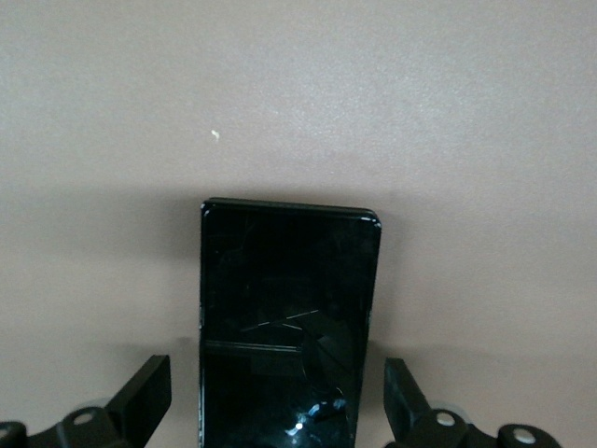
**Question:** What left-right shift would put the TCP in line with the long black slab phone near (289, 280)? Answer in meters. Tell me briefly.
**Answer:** Close to 0.006 m right.

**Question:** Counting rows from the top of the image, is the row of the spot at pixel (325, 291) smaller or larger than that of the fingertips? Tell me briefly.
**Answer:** The row number is smaller for the spot at pixel (325, 291).

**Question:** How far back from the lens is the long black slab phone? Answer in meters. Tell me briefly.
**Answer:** That's 0.140 m.

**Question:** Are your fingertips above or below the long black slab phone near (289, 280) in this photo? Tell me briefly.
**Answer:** The fingertips appear below the long black slab phone near (289, 280) in the photo.

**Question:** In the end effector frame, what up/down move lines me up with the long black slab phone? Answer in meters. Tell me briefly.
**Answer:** Move 0.044 m up.

